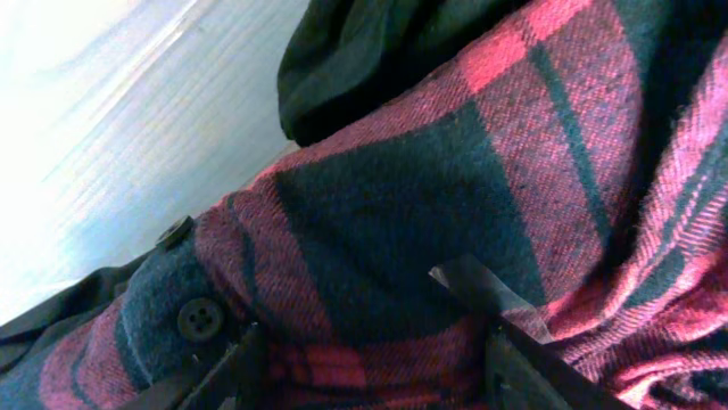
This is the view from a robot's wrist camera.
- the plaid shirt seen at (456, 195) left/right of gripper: right
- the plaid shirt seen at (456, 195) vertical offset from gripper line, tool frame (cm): up: 3.8
